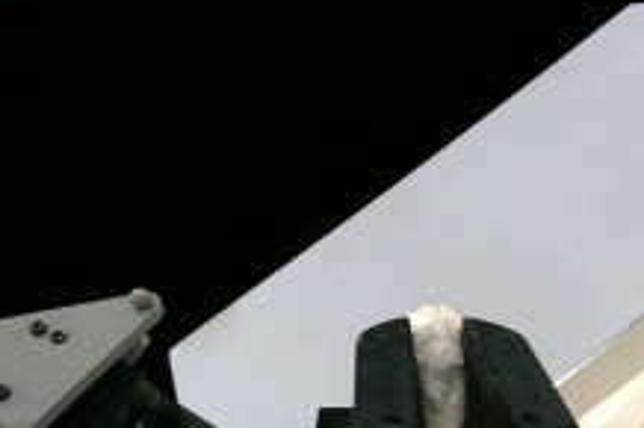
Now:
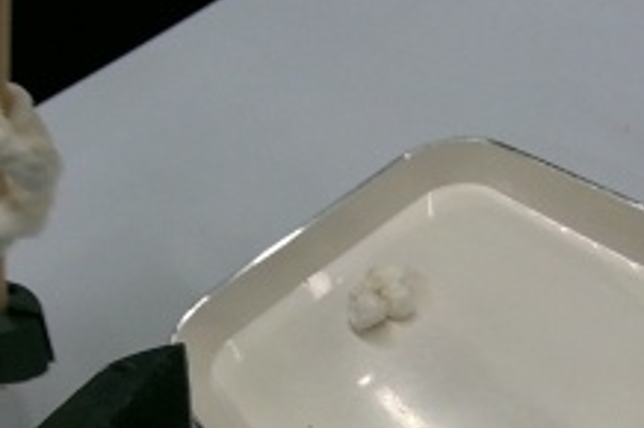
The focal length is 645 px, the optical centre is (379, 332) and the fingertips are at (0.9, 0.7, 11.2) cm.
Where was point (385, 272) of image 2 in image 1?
out of view
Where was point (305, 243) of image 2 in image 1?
[579, 383]
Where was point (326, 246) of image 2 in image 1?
[600, 384]
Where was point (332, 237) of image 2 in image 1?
[605, 376]
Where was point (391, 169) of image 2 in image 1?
out of view
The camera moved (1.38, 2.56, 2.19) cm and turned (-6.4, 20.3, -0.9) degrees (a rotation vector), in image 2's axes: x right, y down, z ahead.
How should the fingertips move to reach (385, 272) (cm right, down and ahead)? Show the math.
In image 1: out of view, so can't triangulate
Depth by eye ~ 22.4 cm
Right of the camera = (x - centre x) * depth / focal length = (385 - 379) * 22.4 / 645 = 0.2 cm
Down from the camera = (y - centre y) * depth / focal length = (272 - 332) * 22.4 / 645 = -2.1 cm
From the fingertips = (right, down, depth) - fingertips = (0.2, -2.1, 22.4) - (0.9, 0.7, 11.2) = (-0.7, -2.8, 11.2) cm
Would closing now pinch that exact spot? no
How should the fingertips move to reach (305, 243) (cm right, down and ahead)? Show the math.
In image 1: (579, 383)
Lens distortion: small
Corrected for the turn = (579, 383) rotated by (6.4, -20.3, 0.9) degrees = (344, 311)
Parallax in y = 311 - 243 = 68 px
Pixels from centre = 311 - 332 = -21 px
Depth = (focal length * move down - pixels from centre * move ahead) / parallax = (645 * 2.56 - (-21) * 2.19) / 68 = (1651.2 - (-45.99)) / 68 = 1697.19 / 68 = 25.0 cm
Right of the camera = (x - centre x) * depth / focal length = (305 - 379) * 25.0 / 645 = -2.9 cm
Down from the camera = (y - centre y) * depth / focal length = (243 - 332) * 25.0 / 645 = -3.4 cm
From the fingertips = (right, down, depth) - fingertips = (-2.9, -3.4, 25.0) - (0.9, 0.7, 11.2) = (-3.8, -4.1, 13.8) cm
Would closing now pinch that exact spot? no
